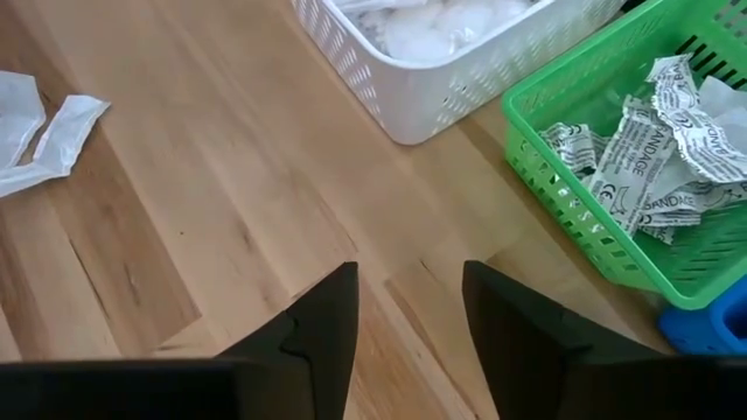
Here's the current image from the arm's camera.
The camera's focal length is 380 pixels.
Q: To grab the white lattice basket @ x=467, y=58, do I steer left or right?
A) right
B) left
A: A
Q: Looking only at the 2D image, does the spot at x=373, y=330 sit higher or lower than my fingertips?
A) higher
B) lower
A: B
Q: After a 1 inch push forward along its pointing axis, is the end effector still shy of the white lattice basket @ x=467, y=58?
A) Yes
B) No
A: A
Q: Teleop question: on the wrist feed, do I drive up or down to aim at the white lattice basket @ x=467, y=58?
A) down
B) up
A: B
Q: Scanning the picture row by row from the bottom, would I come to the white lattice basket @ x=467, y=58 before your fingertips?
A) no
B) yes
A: A
